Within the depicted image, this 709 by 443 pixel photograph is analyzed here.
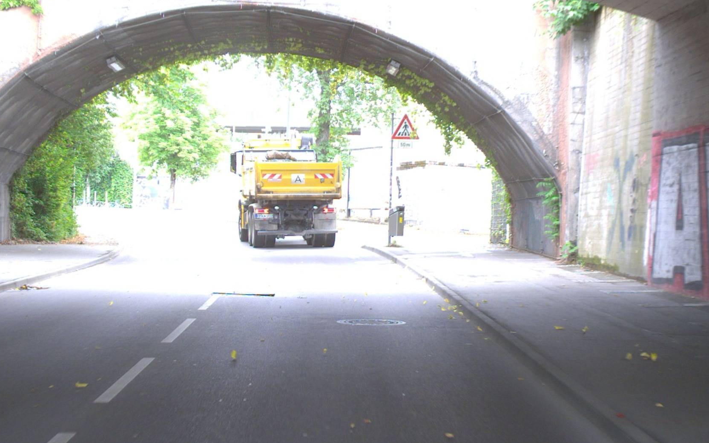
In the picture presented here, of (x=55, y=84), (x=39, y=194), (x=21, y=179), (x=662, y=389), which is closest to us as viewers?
(x=662, y=389)

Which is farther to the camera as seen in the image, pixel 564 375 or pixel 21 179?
pixel 21 179

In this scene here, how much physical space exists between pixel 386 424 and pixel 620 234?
61.1 ft

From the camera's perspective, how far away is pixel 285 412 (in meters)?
10.6

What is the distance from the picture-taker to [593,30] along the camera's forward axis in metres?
31.6

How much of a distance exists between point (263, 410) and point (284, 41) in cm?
2786

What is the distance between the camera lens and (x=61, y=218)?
4258 cm

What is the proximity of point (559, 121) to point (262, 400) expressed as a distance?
21945mm

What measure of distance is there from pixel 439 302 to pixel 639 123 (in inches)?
276

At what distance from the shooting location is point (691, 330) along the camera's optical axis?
54.0 ft

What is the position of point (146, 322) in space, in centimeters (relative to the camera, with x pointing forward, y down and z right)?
(1775, 123, -253)

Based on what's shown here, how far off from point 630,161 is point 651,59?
211 centimetres

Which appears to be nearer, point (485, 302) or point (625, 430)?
point (625, 430)

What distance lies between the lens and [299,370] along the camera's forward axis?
13242 mm

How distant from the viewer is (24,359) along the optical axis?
45.1 ft

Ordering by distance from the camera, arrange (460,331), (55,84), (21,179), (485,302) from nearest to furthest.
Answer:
(460,331), (485,302), (55,84), (21,179)

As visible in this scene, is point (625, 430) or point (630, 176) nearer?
point (625, 430)

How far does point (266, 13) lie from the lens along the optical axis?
109ft

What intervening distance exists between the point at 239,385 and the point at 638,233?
1572 centimetres

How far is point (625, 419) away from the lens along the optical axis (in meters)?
9.74

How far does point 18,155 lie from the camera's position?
37626mm

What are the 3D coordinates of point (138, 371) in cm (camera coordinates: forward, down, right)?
(1299, 133, -193)

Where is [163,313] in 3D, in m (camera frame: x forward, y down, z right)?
(19.21, 1.21, -2.52)
